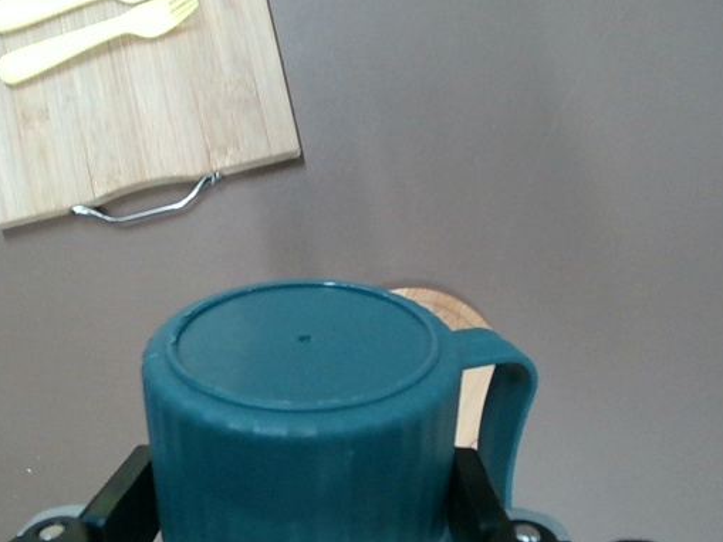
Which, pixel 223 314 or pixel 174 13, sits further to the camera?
pixel 174 13

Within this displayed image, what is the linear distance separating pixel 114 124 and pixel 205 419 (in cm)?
35.8

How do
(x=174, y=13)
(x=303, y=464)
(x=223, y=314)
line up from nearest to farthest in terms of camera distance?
1. (x=303, y=464)
2. (x=223, y=314)
3. (x=174, y=13)

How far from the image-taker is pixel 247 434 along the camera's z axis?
0.338 ft

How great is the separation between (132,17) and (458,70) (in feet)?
0.80

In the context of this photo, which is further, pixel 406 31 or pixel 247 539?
pixel 406 31

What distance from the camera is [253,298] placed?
0.15 m

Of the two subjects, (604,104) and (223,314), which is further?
(604,104)

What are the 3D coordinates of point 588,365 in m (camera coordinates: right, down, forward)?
(0.165, 0.069, 0.405)

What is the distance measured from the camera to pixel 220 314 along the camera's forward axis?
142mm

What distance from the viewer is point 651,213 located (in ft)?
1.35

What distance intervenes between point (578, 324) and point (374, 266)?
155 mm

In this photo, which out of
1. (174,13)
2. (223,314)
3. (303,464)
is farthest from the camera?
(174,13)

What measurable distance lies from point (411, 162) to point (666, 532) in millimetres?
326

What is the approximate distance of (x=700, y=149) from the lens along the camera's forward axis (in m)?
0.41

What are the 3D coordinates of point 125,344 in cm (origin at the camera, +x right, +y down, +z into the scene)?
(-17.9, 5.5, 40.9)

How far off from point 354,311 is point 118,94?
13.39 inches

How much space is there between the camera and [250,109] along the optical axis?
400 mm

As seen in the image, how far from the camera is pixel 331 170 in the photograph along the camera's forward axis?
414 millimetres

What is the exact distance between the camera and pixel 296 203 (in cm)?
41.3

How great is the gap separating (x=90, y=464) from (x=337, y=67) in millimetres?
355

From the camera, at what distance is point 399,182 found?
0.41 metres

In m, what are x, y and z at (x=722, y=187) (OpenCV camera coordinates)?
(0.263, -0.061, 0.411)
